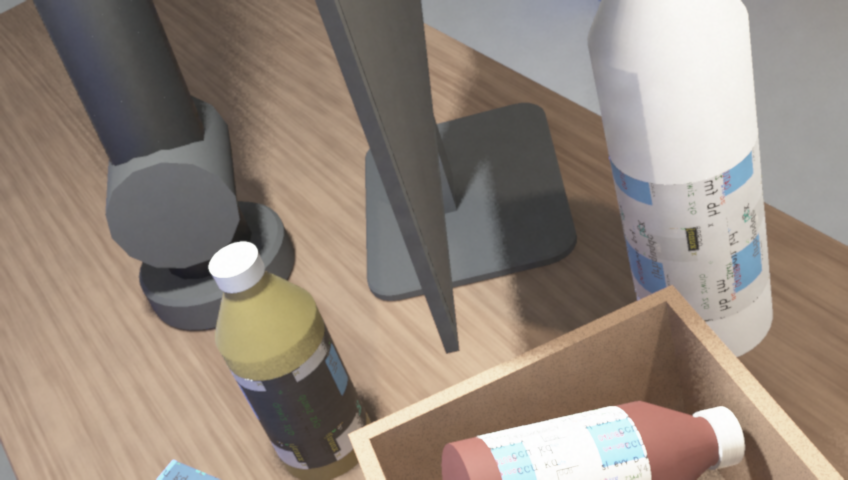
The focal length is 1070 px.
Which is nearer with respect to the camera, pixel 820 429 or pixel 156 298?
pixel 820 429

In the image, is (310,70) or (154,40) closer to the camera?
(154,40)

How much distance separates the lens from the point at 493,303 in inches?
31.72

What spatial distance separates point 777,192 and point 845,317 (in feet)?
5.040

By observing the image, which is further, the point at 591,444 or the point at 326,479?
the point at 326,479

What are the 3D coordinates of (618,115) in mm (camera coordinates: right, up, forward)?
(110, 70, 602)

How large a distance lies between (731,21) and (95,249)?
2.150 ft

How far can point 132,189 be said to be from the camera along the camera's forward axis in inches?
30.94

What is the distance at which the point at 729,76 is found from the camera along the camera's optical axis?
575 millimetres

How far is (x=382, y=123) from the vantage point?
509 mm

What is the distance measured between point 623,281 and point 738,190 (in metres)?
0.177

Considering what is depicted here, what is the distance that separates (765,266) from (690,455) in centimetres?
20.4

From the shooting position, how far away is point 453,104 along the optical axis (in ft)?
3.368

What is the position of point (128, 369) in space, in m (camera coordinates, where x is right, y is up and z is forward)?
(-0.238, -0.105, 0.861)

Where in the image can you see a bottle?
(603, 447)

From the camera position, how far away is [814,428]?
649 mm

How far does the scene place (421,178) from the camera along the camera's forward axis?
609 millimetres

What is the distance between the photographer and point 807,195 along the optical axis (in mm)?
2141
